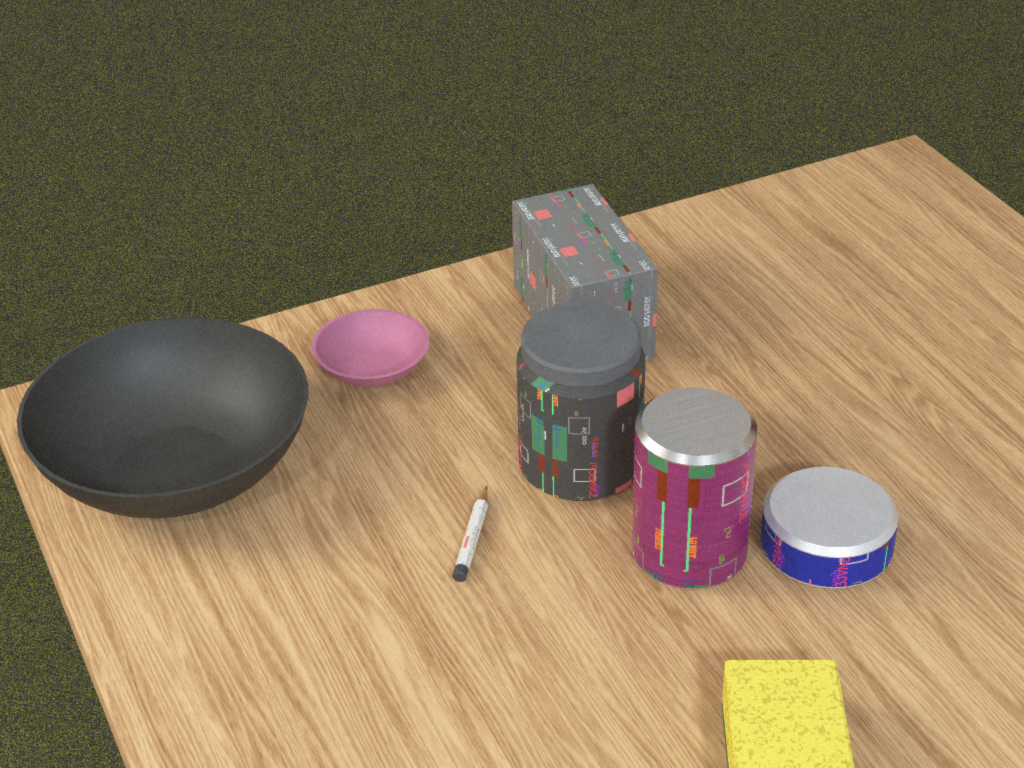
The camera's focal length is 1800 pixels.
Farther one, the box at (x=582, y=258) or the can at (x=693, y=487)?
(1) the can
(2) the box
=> 2
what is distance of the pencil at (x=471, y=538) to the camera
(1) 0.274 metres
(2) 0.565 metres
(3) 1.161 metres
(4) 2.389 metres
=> 3
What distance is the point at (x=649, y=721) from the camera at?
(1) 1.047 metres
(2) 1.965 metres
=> 1
